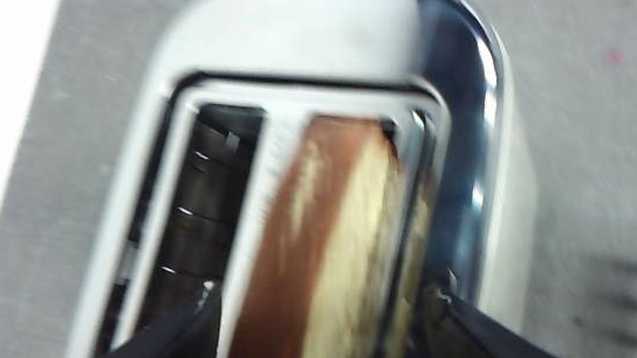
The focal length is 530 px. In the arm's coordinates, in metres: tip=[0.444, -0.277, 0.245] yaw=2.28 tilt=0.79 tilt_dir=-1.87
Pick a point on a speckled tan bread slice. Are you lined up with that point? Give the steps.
Speckled tan bread slice: at (315, 300)
Going straight down, the gripper lands at: (387, 311)
Error right in the picture ≈ -0.021 m
Error up in the picture ≈ 0.003 m
Picture right, in the arm's axes = (cos(yaw), sin(yaw)) = (cos(2.28), sin(2.28)) = (-0.651, 0.759)
Picture up, in the arm's axes = (-sin(yaw), cos(yaw)) = (-0.759, -0.651)
Move = error right × picture right + error up × picture up = -0.021 × (-0.651, 0.759) + 0.003 × (-0.759, -0.651) = (0.011, -0.018) m
New position = tip + move = (0.444, -0.277) + (0.011, -0.018) = (0.455, -0.295) m
Length of the move = √(0.011² + (-0.018)²) = 0.021 m
Lined up (within 0.02 m)? 0.021 ≥ 0.02, so no
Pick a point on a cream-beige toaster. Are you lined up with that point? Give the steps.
Cream-beige toaster: at (293, 29)
Going straight down, the gripper lands at: (387, 311)
Error right in the picture ≈ -0.033 m
Error up in the picture ≈ 0.109 m
Picture right, in the arm's axes = (cos(yaw), sin(yaw)) = (cos(2.28), sin(2.28)) = (-0.651, 0.759)
Picture up, in the arm's axes = (-sin(yaw), cos(yaw)) = (-0.759, -0.651)
Move = error right × picture right + error up × picture up = -0.033 × (-0.651, 0.759) + 0.109 × (-0.759, -0.651) = (-0.061, -0.096) m
New position = tip + move = (0.444, -0.277) + (-0.061, -0.096) = (0.383, -0.373) m
Length of the move = √((-0.061)² + (-0.096)²) = 0.114 m
Lined up (within 0.02 m)? 0.114 ≥ 0.02, so no
